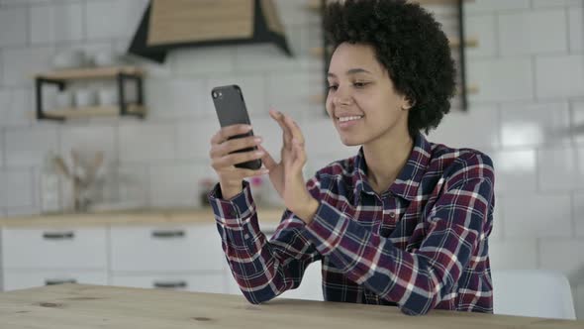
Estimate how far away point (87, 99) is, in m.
3.570
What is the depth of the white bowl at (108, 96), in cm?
354.3
